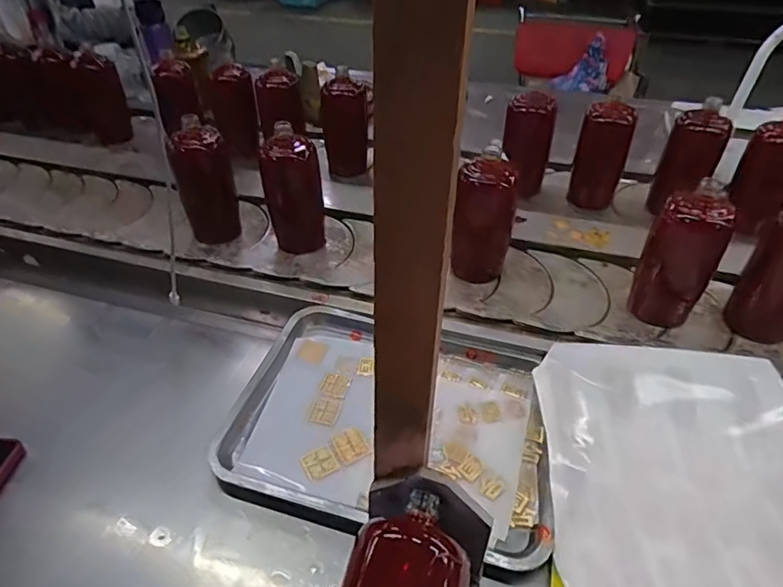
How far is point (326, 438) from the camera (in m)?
0.56
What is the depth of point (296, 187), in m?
0.73
